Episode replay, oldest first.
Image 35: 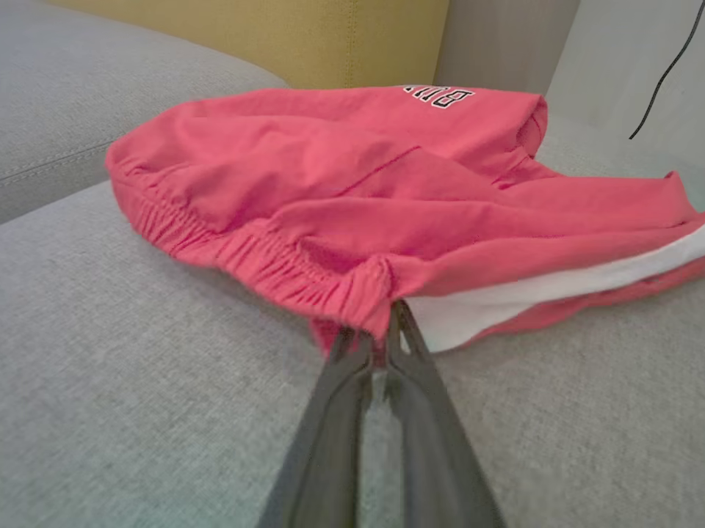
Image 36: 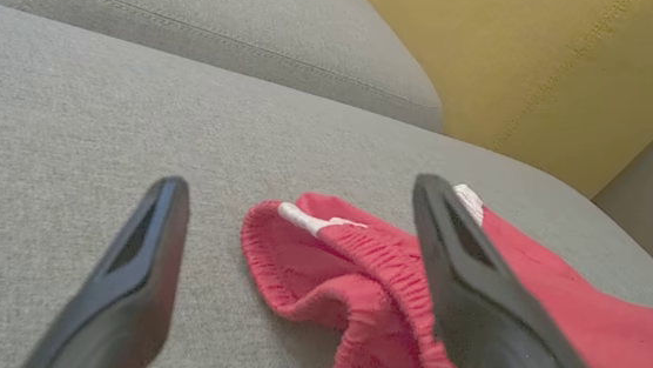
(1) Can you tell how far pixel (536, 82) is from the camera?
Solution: 29.1 inches
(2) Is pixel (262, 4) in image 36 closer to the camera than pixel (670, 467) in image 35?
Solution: Nope
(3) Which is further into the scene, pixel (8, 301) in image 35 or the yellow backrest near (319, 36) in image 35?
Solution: The yellow backrest near (319, 36) in image 35
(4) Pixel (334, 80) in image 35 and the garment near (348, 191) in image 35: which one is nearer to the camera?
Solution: The garment near (348, 191) in image 35
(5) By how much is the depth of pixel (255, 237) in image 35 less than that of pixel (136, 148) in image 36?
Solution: 4.9 inches
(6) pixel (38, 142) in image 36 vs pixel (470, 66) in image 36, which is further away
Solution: Pixel (470, 66) in image 36
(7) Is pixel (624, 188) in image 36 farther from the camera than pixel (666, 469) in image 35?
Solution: Yep
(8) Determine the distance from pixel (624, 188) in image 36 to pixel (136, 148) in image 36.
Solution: 34.8 inches
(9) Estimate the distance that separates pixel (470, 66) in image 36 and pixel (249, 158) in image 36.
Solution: 22.8 inches
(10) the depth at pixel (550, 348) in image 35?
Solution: 5.3 inches
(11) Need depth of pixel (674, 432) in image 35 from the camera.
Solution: 4.4 inches
